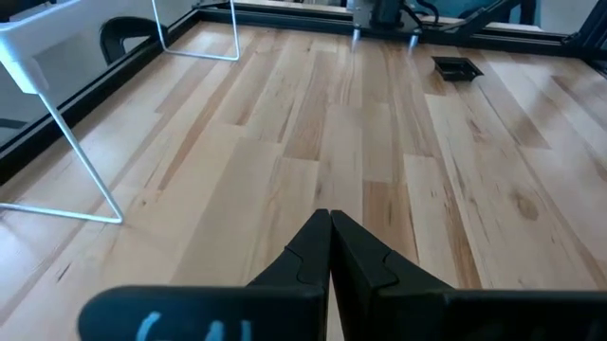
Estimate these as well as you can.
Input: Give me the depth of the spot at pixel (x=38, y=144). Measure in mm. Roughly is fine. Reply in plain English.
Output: Depth: 304 mm.
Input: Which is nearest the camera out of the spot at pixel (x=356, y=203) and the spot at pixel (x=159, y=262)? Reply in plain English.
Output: The spot at pixel (x=159, y=262) is closest.
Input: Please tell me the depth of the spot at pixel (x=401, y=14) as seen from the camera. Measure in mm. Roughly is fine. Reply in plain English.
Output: About 569 mm from the camera.
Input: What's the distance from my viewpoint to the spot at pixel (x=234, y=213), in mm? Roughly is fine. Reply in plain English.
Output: I'd estimate 268 mm.
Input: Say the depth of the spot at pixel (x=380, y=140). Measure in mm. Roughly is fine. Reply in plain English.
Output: About 356 mm from the camera.
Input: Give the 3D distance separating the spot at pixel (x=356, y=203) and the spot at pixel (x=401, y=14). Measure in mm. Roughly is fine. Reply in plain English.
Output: Close to 452 mm.
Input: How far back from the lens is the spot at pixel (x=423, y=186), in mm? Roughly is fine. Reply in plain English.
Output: Approximately 304 mm.
